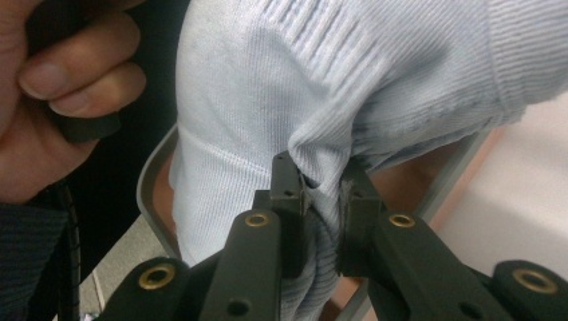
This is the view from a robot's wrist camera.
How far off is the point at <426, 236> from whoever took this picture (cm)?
Approx. 6.6 centimeters.
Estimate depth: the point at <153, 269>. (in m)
Approx. 0.059 meters.
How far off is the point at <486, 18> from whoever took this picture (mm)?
Approx. 91 millimeters.
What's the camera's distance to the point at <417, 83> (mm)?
Approx. 101 millimeters.
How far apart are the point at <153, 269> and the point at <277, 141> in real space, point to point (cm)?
Approx. 5.4 centimeters.
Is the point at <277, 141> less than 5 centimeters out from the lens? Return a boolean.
False
